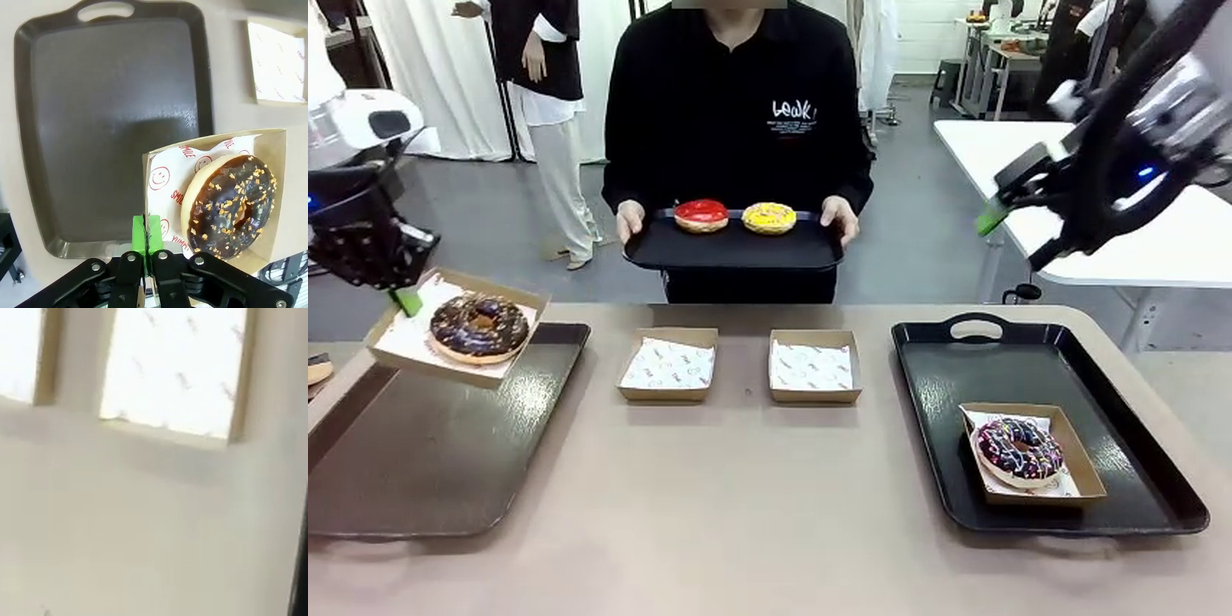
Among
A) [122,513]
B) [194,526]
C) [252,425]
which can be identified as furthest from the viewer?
[122,513]

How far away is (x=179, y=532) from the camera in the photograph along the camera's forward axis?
46.2cm

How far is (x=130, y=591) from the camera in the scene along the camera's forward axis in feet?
1.648

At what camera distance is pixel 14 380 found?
22.79 inches

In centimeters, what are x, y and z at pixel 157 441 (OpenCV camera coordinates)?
(0.2, -1.7, 47.0)

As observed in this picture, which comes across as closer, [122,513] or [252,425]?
[252,425]

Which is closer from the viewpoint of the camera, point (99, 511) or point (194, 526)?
point (194, 526)

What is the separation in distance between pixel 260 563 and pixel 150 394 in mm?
164

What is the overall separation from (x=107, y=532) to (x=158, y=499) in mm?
69

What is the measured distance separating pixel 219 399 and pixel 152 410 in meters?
0.066

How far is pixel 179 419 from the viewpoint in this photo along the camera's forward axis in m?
0.451

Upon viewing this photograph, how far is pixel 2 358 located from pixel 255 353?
0.300 meters

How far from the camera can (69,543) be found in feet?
1.796

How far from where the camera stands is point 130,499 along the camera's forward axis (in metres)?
0.492

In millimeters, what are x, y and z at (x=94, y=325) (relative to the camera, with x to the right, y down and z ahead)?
(-55, -123, 506)

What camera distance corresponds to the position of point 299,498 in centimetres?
39.4

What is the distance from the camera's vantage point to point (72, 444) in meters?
0.532

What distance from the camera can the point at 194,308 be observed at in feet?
1.421

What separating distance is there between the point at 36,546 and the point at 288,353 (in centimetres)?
33.1

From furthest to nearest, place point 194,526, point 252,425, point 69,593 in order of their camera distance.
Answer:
point 69,593, point 194,526, point 252,425

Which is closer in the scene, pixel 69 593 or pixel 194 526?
pixel 194 526

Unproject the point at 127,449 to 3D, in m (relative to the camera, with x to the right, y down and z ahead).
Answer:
(-0.023, -0.011, 0.491)

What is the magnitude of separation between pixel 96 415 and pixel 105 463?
0.045m
